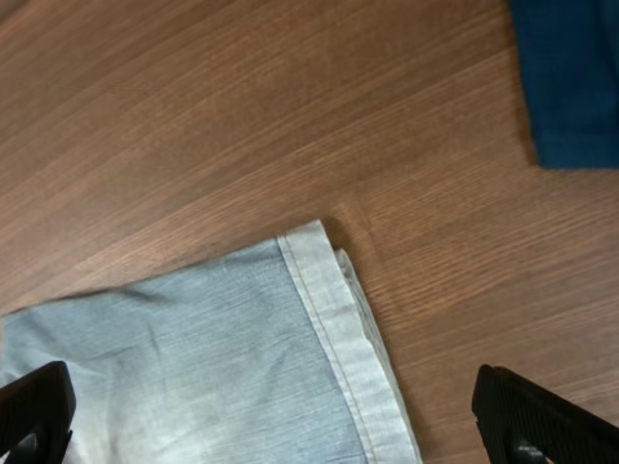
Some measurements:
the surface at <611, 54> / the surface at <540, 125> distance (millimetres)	53
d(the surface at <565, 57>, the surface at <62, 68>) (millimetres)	378
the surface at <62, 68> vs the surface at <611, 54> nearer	surface at <611, 54>
